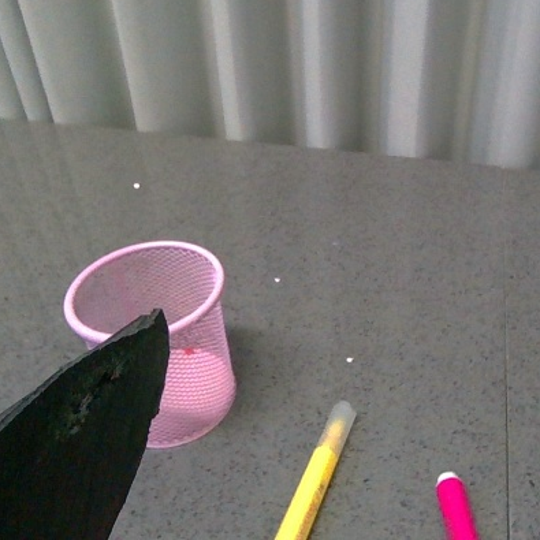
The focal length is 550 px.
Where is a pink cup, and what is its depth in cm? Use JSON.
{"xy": [175, 276], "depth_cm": 35.0}
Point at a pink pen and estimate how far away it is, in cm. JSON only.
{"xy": [449, 486], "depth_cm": 30.1}
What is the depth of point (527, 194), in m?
0.603
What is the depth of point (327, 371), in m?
0.385
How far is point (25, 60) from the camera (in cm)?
73.7
